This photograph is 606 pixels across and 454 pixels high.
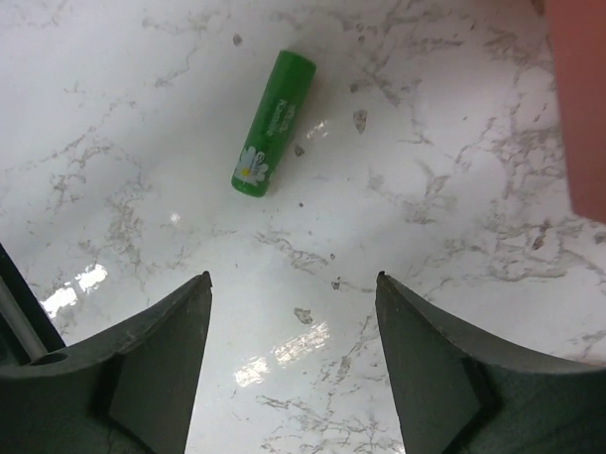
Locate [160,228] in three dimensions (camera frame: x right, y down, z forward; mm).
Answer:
(-79, 1, 214)

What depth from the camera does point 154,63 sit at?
0.669 ft

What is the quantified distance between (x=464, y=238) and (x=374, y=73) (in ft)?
0.299

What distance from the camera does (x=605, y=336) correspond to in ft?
0.606

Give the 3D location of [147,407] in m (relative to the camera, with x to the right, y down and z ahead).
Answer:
(-0.035, 0.041, 0.085)

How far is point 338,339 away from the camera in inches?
8.08

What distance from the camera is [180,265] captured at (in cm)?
21.5

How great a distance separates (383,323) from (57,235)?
0.643ft

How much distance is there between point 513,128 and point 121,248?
0.213m

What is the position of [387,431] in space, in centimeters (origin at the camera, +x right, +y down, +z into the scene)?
(4.5, 11.0, 20.7)

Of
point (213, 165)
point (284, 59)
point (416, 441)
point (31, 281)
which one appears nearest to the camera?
point (416, 441)

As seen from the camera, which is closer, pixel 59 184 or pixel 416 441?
pixel 416 441

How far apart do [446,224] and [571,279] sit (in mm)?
63

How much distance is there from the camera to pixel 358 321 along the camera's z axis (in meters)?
0.203

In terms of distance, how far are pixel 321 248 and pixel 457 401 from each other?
13.0 centimetres

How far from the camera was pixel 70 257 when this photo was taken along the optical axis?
0.738 feet

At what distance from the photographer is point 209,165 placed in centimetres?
20.6

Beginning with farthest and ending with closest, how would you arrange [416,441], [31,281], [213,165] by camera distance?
[31,281]
[213,165]
[416,441]

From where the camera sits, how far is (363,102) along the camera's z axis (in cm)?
19.0

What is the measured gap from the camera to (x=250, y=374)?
21.5cm

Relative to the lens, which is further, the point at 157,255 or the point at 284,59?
the point at 157,255

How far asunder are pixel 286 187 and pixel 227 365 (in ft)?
0.345

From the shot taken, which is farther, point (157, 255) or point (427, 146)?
point (157, 255)
